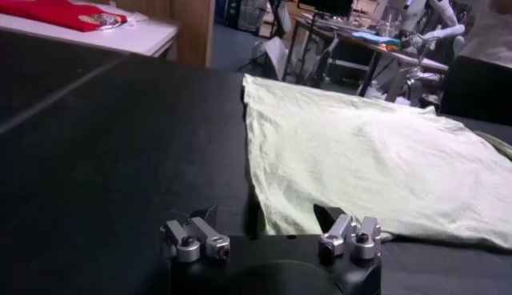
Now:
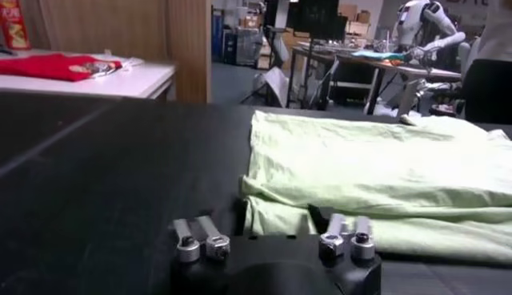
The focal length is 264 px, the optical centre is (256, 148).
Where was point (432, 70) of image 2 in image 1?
[423, 60]
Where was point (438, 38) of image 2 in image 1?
[439, 27]
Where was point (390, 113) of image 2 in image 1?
[380, 97]
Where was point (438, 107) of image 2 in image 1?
[427, 97]
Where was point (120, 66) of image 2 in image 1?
[125, 21]
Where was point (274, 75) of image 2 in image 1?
[274, 45]
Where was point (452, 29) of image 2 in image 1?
[453, 20]
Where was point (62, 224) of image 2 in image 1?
[95, 147]
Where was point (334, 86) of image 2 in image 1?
[332, 64]
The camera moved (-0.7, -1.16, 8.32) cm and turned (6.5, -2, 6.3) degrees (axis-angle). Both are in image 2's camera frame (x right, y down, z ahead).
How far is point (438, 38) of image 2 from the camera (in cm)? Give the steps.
Match in image 1: (439, 27)
Lens distortion: small
Without the rotation = (439, 27) rotated by (-6.5, 2, -6.3) degrees = (431, 40)
Shift in x = 431 - 438 = -7 px, too small to triangulate
Depth: about 245.6 cm
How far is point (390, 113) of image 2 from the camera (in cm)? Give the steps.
Match in image 1: (380, 97)
Lens distortion: small
Without the rotation = (380, 97) rotated by (-6.5, 2, -6.3) degrees = (384, 113)
Shift in x = 384 - 390 = -6 px, too small to triangulate
Depth: about 263.3 cm
